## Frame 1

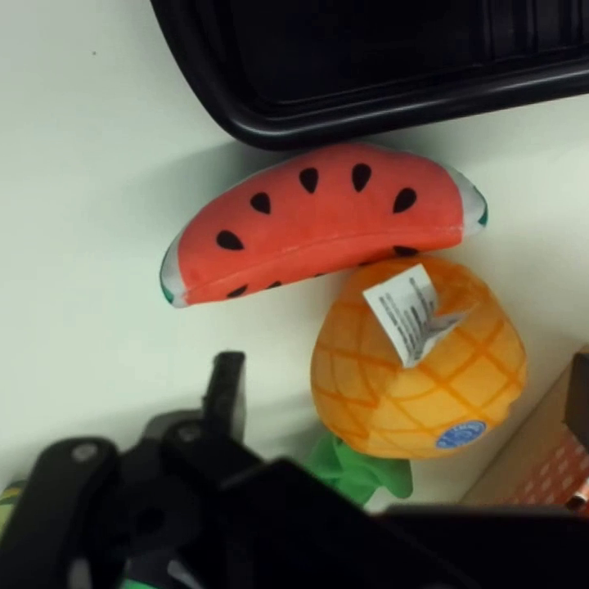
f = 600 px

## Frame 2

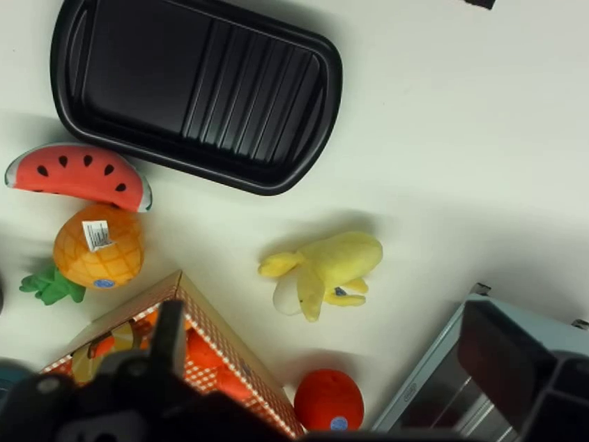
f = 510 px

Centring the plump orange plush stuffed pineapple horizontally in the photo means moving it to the right.
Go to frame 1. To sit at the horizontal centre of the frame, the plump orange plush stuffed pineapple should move left.
